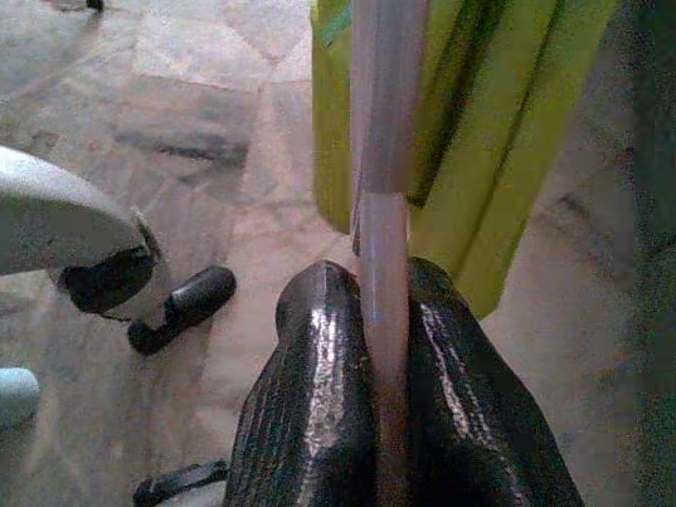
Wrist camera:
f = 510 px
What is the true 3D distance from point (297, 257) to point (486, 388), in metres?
About 0.751 metres apart.
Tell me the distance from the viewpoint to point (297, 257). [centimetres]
I'd say 80.7 centimetres.
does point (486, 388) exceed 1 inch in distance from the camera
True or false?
true
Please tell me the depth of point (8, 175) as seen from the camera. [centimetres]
The depth is 33.4 centimetres.
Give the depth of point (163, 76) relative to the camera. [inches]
Around 37.1 inches.
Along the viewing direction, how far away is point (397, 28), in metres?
0.061 metres from the camera.
